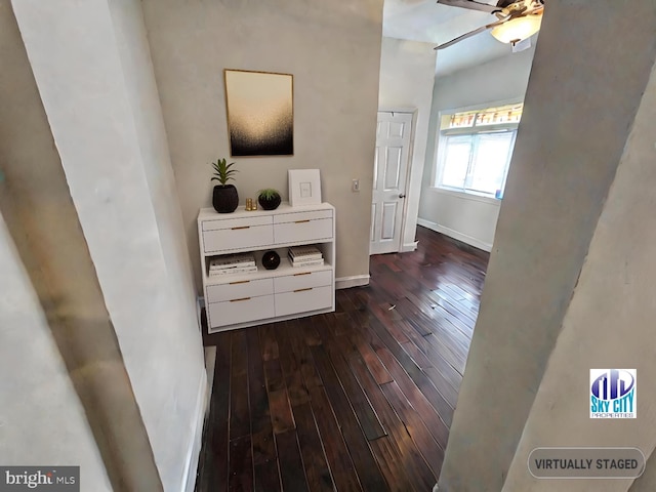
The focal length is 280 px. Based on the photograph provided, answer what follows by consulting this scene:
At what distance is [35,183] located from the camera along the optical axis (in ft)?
1.95

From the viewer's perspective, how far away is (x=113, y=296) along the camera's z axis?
0.73m

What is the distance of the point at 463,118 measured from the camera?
4.55 meters

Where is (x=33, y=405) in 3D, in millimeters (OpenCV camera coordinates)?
(-620, 336, 587)

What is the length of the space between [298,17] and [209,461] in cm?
300

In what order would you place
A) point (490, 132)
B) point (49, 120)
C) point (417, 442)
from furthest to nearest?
point (490, 132), point (417, 442), point (49, 120)

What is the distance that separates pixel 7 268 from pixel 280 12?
2.46m

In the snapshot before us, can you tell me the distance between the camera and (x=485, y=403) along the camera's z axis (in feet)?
3.05

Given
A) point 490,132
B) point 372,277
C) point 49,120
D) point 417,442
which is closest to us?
point 49,120

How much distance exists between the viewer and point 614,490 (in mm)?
912

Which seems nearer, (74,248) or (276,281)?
(74,248)

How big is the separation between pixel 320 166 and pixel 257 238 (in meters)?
0.90

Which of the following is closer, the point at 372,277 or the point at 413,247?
the point at 372,277

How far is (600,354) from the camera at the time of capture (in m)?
0.72

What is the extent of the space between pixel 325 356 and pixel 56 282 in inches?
68.0

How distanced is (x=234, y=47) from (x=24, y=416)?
244 cm

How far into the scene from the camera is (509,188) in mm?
763

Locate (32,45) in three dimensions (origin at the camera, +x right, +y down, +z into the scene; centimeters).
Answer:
(-58, -39, 55)

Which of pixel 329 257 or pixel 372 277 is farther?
pixel 372 277

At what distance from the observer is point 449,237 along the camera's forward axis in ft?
16.3

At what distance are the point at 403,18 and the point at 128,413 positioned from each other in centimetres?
362

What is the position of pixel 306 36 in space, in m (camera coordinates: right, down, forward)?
(-0.17, -1.70, 2.26)

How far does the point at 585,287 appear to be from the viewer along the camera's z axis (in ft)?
2.06
